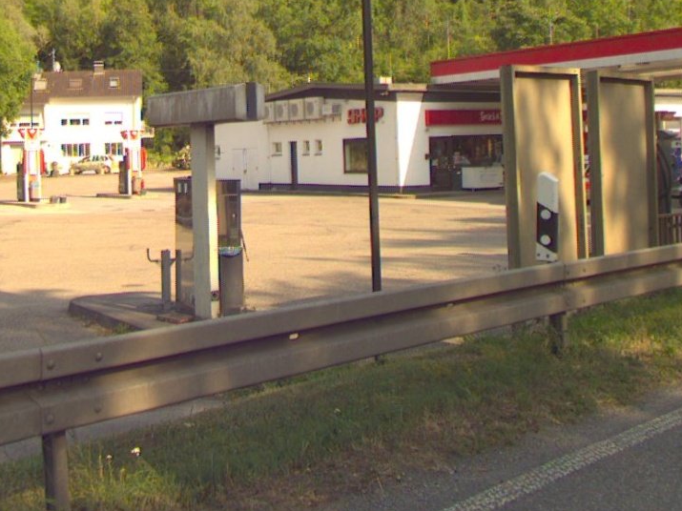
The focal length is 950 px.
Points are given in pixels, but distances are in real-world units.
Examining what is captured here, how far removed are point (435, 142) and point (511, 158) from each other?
37.0m

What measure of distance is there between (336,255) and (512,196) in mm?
9510

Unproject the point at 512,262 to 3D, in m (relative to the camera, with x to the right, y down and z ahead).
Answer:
(1.08, 0.02, 6.60)

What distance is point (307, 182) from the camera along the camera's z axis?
43833 millimetres

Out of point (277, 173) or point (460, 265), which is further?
point (277, 173)

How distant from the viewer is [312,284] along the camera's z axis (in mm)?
13646

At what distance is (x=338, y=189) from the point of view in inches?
1653

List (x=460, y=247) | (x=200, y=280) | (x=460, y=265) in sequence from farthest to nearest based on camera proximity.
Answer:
1. (x=460, y=247)
2. (x=460, y=265)
3. (x=200, y=280)

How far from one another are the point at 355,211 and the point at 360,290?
56.2 ft

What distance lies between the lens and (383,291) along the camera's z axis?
516 inches

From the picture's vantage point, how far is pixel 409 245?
19539mm

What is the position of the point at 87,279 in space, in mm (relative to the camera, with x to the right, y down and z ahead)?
(-3813, 407, 14101)

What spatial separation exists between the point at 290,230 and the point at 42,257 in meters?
7.89

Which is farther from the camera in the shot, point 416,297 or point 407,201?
point 407,201

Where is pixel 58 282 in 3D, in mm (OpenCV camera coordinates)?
(-4182, 443, 13861)

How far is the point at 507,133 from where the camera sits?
26.0ft

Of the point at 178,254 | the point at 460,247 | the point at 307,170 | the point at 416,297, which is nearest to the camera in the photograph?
the point at 178,254

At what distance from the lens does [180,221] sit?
10.4 m

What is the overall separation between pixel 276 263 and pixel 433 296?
13.1ft

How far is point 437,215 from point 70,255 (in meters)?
12.8

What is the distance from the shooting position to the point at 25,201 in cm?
3701

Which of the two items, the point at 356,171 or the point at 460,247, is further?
the point at 356,171

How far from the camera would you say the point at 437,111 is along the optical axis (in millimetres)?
39645
